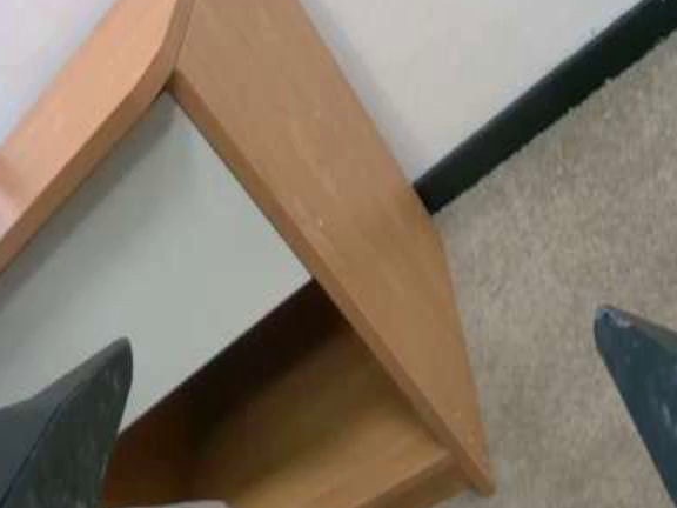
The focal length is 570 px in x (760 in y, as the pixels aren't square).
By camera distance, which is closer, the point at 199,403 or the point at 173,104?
the point at 173,104

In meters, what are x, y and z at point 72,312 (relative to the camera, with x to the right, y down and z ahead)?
(-0.206, 0.034, 0.436)

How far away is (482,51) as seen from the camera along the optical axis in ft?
2.384

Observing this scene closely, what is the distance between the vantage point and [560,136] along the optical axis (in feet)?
2.483

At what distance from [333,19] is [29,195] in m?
0.416

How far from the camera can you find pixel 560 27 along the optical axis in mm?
719

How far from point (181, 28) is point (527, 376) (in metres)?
0.443

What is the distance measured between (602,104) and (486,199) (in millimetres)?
167

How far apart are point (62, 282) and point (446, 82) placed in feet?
1.653

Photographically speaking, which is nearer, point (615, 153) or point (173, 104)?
point (173, 104)

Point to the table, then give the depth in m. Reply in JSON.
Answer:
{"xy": [308, 153], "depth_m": 0.483}

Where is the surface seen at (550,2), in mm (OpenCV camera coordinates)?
(255, -226, 704)

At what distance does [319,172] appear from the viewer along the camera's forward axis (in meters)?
0.486

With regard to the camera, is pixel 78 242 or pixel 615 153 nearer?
pixel 78 242

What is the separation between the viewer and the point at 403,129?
769 millimetres

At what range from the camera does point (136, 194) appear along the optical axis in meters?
0.387

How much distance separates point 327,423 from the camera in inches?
26.26

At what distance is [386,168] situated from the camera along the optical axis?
0.702 meters
